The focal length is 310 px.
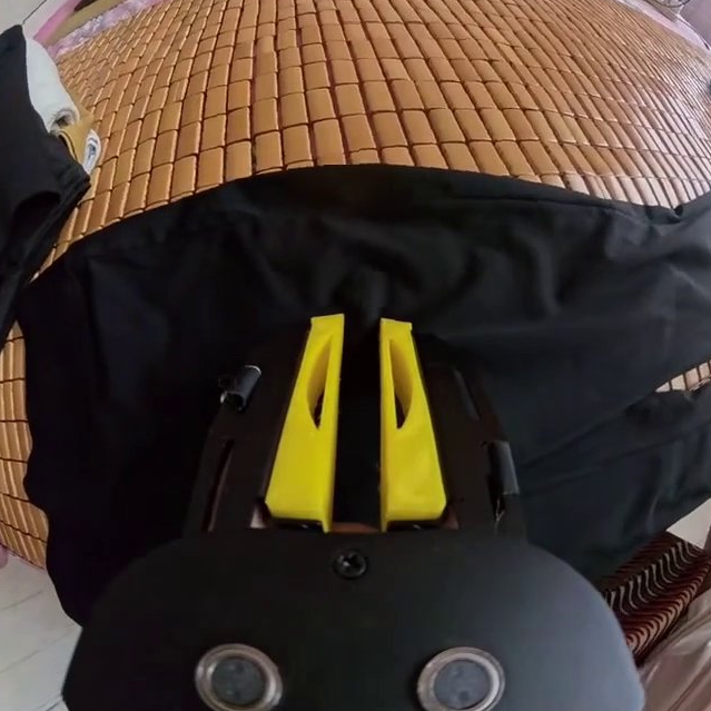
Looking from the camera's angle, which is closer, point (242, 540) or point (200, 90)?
point (242, 540)

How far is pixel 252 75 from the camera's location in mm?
186

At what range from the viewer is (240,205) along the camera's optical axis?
16.5cm

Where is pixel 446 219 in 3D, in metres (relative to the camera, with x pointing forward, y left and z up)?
(0.163, -0.052, 0.076)

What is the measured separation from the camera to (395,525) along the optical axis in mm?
65

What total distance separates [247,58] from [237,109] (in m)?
0.075

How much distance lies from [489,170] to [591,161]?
0.344ft

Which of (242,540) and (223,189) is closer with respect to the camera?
(242,540)

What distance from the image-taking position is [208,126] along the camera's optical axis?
0.597ft

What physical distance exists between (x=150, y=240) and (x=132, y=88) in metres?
0.221

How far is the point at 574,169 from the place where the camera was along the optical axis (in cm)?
17.3

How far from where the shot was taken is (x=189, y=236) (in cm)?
16.5

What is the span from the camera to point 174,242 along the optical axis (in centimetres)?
16.5

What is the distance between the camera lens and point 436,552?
51 millimetres

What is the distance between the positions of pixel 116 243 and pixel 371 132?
0.189m

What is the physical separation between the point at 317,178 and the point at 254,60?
0.168 meters

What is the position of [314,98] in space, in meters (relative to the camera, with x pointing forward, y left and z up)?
(0.180, 0.032, 0.187)

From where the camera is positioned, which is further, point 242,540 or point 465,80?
point 465,80

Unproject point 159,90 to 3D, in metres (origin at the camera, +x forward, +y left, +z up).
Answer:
(0.189, 0.187, 0.239)

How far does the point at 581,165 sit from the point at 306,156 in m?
0.209

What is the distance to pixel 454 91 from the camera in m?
0.181
